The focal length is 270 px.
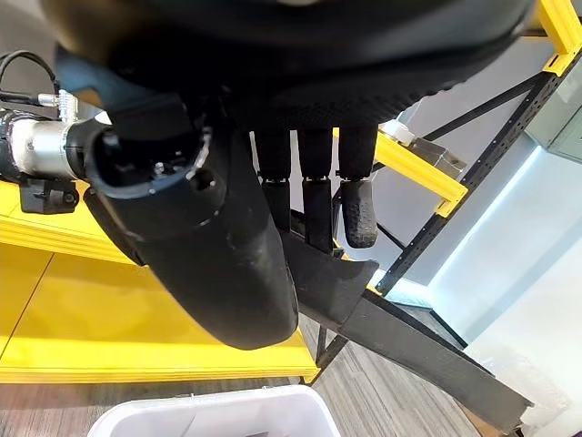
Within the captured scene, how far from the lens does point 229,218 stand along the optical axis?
6.1 cm

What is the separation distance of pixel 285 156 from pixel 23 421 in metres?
0.841

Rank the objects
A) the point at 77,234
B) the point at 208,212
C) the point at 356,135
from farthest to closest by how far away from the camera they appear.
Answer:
the point at 77,234
the point at 356,135
the point at 208,212

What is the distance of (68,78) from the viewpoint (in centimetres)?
4.9

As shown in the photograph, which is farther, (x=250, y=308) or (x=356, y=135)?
(x=356, y=135)

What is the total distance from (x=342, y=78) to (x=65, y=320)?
2.613 ft

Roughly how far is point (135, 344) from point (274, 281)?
0.727 m

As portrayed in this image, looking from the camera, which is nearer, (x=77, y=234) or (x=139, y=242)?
(x=139, y=242)

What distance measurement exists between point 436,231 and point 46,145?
2.635 ft

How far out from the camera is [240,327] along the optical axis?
0.079 metres

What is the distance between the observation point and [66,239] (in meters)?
0.399

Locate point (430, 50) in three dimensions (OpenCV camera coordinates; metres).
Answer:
(0.024, -0.030, 0.047)

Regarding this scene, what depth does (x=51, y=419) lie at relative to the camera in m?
0.591

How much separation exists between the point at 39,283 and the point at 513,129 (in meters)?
1.205

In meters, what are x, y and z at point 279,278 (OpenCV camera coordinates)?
(-0.003, 0.015, 0.079)

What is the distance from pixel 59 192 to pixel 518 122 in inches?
35.71

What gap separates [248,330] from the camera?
81 millimetres

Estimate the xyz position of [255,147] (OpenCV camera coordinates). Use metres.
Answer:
(-0.016, -0.035, 0.121)

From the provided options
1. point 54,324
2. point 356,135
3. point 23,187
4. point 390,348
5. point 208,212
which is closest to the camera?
point 208,212

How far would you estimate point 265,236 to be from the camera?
0.232ft

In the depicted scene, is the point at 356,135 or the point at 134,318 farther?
the point at 134,318

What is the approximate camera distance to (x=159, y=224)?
0.057 m

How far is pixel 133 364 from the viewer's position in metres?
0.611
